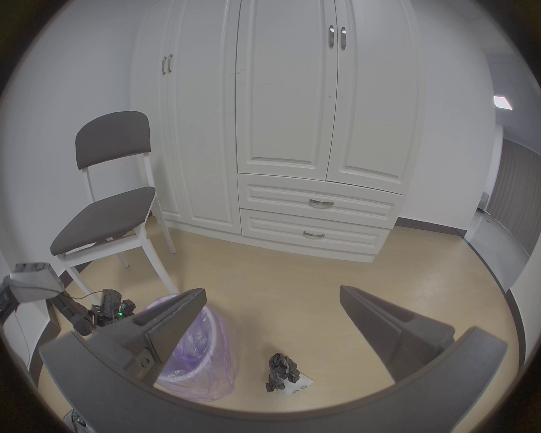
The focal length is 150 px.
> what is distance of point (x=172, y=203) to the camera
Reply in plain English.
86.1cm.
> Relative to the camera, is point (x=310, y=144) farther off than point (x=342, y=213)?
No
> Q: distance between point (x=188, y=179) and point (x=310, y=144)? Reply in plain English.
roughly 65.9cm
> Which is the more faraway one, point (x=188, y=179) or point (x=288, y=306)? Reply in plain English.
Point (x=188, y=179) is the farther one.
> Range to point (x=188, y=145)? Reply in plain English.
Around 63.8cm.
